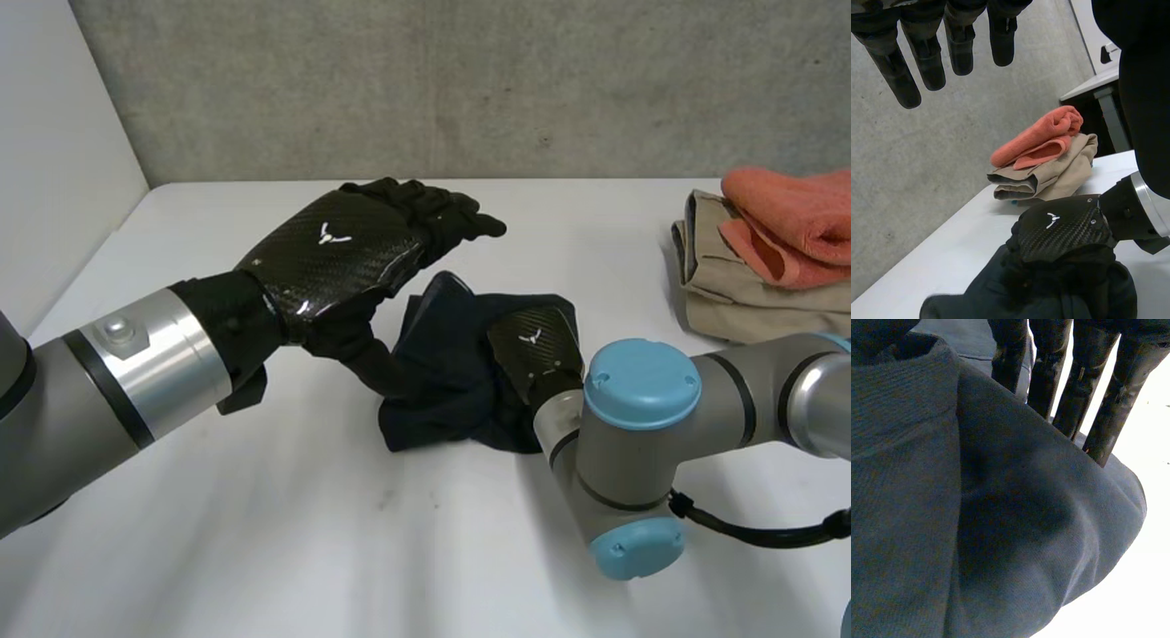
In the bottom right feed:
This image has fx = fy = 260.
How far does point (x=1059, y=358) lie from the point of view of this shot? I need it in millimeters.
About 124 millimeters
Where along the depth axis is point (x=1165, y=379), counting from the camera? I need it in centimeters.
About 53.1 centimeters
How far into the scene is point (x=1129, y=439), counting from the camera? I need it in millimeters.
About 577 millimeters
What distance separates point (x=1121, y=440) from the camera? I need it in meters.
About 0.584 meters
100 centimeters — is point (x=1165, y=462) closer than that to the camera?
Yep
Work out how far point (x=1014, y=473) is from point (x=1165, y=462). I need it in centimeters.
About 55.2 centimeters
